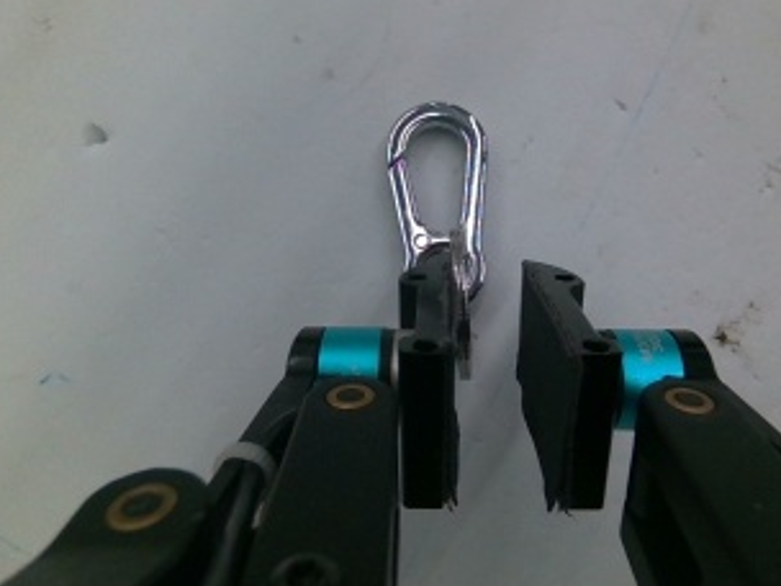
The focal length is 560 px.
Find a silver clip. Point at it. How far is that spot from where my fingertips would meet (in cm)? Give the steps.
Where the fingertips would meet: pixel (479, 319), depth ≈ 11.4 cm
Silver clip: pixel (430, 116), depth ≈ 12.9 cm
Forward = object depth − fingertip depth = 12.9 − 11.4 = 1.5 cm
Right of the fingertips ≈ -1.0 cm
Down from the fingertips ≈ -4.6 cm
Straight-line distance = √(forward² + right² + down²) = √(1.5² + (-1.0)² + (-4.6)²) = 4.9 cm
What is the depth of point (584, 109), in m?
0.130
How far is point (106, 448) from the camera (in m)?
0.123
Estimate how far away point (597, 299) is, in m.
0.124
